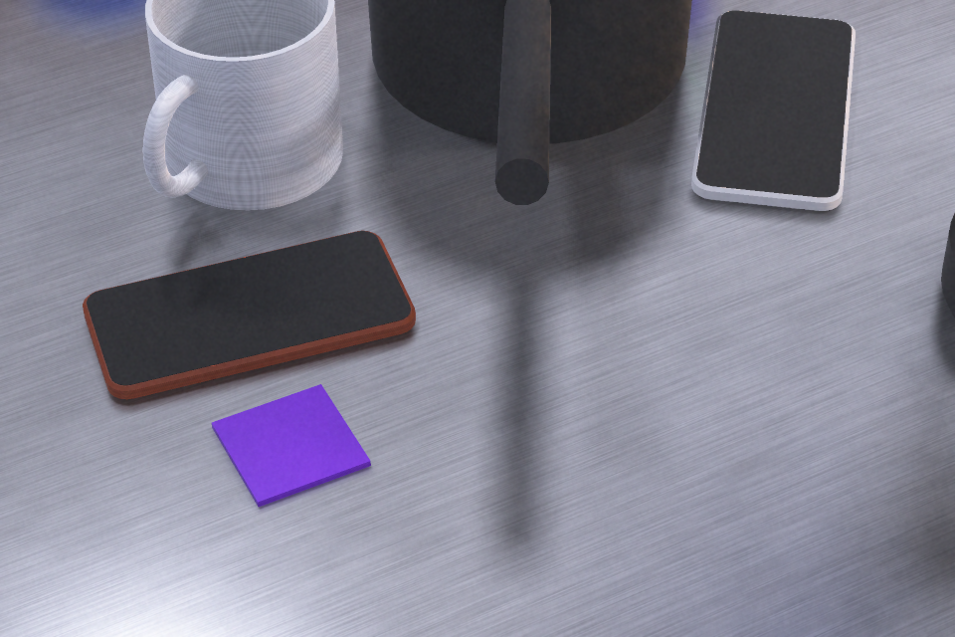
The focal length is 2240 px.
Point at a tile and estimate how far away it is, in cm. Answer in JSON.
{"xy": [290, 445], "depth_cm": 96.0}
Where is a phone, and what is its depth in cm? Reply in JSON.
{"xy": [246, 314], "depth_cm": 101.3}
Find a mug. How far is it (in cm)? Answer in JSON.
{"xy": [243, 104], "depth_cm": 103.4}
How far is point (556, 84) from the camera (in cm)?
108.8
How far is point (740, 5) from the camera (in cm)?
120.0
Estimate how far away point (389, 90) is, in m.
1.143
